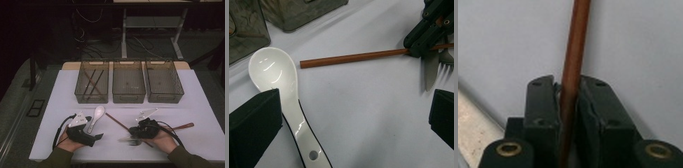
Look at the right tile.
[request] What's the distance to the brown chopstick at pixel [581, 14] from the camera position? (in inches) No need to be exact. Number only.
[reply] 5
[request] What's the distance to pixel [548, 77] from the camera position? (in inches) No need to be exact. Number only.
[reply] 4
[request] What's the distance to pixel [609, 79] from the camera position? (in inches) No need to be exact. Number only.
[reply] 5
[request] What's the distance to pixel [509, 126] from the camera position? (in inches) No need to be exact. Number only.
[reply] 3
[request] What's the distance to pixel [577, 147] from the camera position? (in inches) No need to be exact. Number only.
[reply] 4
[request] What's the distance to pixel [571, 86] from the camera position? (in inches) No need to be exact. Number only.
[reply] 4
